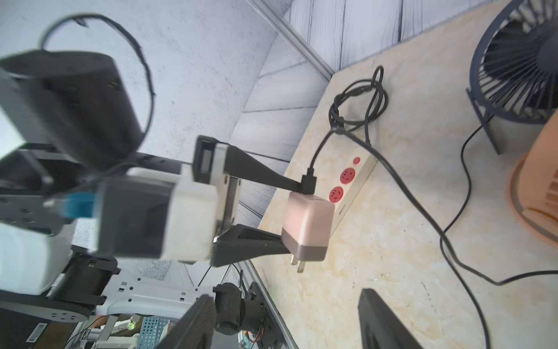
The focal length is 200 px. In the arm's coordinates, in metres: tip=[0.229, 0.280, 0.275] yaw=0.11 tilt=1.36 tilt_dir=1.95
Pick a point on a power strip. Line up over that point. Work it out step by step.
Power strip: pixel (353, 183)
Going straight down, the gripper lands: below the picture
Error right in the picture ≈ -0.046 m
Error up in the picture ≈ 0.255 m
Picture right, in the arm's axes = (cos(yaw), sin(yaw)) = (cos(0.11), sin(0.11)) = (0.994, 0.110)
Picture up, in the arm's axes = (-sin(yaw), cos(yaw)) = (-0.110, 0.994)
Move = error right · picture right + error up · picture up = -0.046 · (0.994, 0.110) + 0.255 · (-0.110, 0.994) = (-0.074, 0.248) m
Target = tip + move = (0.229, 0.280) + (-0.074, 0.248) = (0.155, 0.528) m
Length of the move = √((-0.074)² + 0.248²) = 0.259 m
Already lined up (within 0.02 m)? 0.259 ≥ 0.02, so no
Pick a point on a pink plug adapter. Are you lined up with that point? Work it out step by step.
Pink plug adapter: pixel (307, 226)
Going straight down, the gripper lands: below the picture
Error right in the picture ≈ 0.002 m
Error up in the picture ≈ 0.047 m
Picture right, in the arm's axes = (cos(yaw), sin(yaw)) = (cos(0.11), sin(0.11)) = (0.994, 0.110)
Picture up, in the arm's axes = (-sin(yaw), cos(yaw)) = (-0.110, 0.994)
Move = error right · picture right + error up · picture up = 0.002 · (0.994, 0.110) + 0.047 · (-0.110, 0.994) = (-0.003, 0.047) m
Target = tip + move = (0.229, 0.280) + (-0.003, 0.047) = (0.226, 0.327) m
Length of the move = √((-0.003)² + 0.047²) = 0.047 m
Lined up (within 0.02 m)? 0.047 ≥ 0.02, so no
